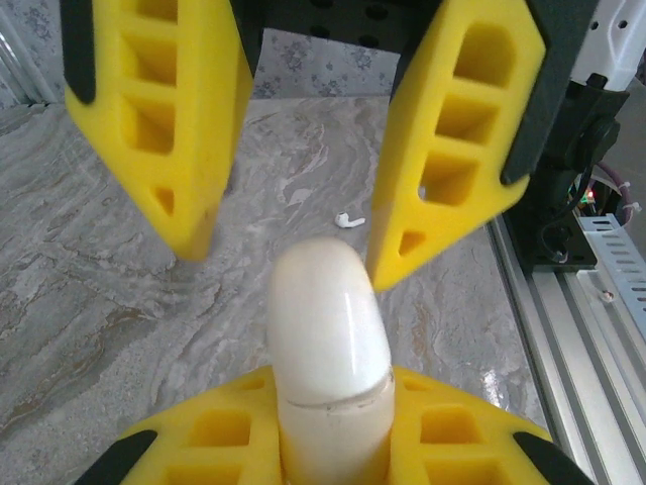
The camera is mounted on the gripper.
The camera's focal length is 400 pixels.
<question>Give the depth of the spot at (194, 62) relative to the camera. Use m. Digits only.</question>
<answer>0.072</answer>
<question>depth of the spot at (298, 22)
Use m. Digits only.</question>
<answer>0.121</answer>
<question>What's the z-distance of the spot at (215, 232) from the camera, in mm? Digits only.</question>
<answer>433</answer>
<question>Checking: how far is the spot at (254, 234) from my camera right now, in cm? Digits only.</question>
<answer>42.8</answer>
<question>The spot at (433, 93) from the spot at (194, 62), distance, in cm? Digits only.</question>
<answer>4.4</answer>
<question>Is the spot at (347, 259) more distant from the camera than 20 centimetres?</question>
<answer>No.</answer>
